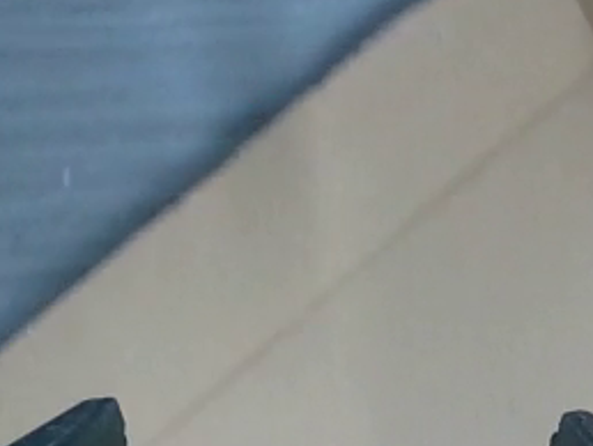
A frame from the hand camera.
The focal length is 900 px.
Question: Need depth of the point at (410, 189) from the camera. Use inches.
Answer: 12.2

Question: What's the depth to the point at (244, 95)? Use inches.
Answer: 11.7

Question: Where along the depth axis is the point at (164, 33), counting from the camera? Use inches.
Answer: 11.5

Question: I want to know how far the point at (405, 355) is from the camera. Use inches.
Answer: 12.4

